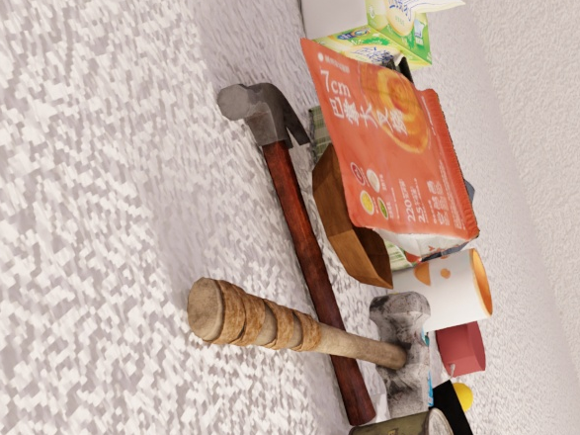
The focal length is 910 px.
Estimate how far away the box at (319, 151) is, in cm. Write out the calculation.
Edges: (308, 113), (402, 269)
Physical size ≈ 19.6 cm
Size in the image = sqrt((402 - 308)^2 + (269 - 113)^2) = 182 px
Depth = focal length * physical size / size in the image = 910 * 19.6 / 182 = 98.0 cm
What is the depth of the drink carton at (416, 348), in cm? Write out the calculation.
Edges: (407, 291), (409, 414)
Physical size ≈ 13.1 cm
Size in the image = sqrt((409 - 407)^2 + (414 - 291)^2) = 123 px
Depth = focal length * physical size / size in the image = 910 * 13.1 / 123 = 96.9 cm
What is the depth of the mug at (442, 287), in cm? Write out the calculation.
Edges: (392, 291), (483, 263)
Physical size ≈ 11.0 cm
Size in the image = sqrt((483 - 392)^2 + (291 - 263)^2) = 95 px
Depth = focal length * physical size / size in the image = 910 * 11.0 / 95 = 105.4 cm
